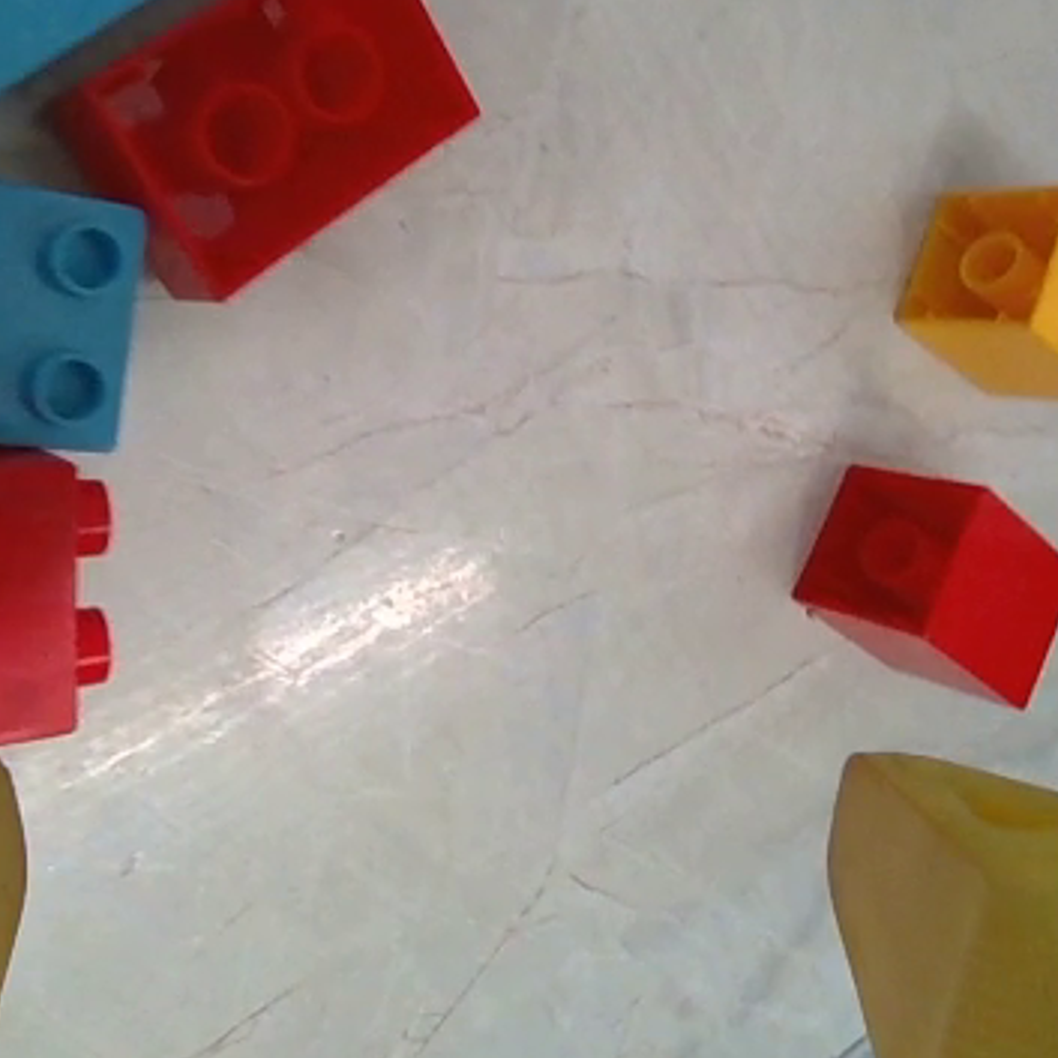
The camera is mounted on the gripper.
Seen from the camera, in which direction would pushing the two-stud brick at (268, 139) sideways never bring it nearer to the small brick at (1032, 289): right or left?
Left

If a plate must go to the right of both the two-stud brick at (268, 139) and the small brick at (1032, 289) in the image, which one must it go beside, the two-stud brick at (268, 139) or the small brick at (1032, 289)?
The small brick

